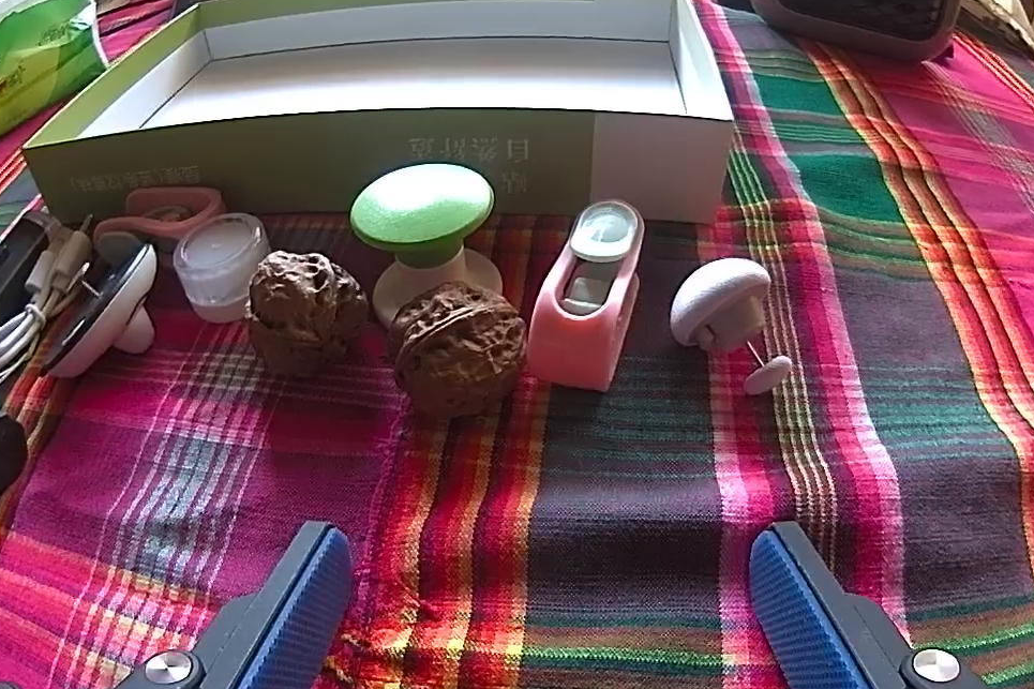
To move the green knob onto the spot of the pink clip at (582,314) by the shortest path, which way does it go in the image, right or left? right
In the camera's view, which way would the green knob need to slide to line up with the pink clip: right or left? right
